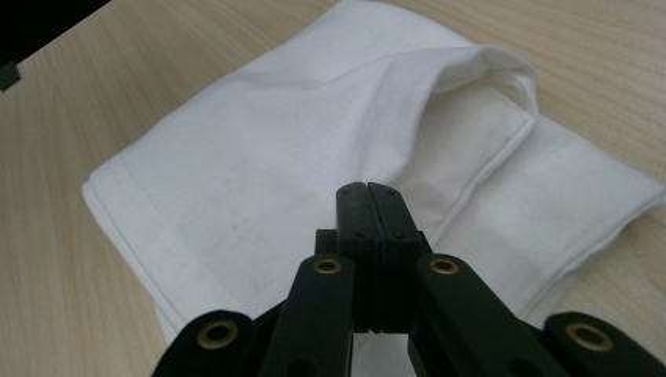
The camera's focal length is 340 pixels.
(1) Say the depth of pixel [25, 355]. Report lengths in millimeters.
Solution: 169mm.
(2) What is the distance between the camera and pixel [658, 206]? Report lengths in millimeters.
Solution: 117mm.
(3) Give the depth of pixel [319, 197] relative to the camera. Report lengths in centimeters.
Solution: 12.6cm.
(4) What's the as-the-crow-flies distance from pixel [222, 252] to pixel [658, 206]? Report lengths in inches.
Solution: 6.0in.
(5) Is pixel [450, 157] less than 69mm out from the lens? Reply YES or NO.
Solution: NO.
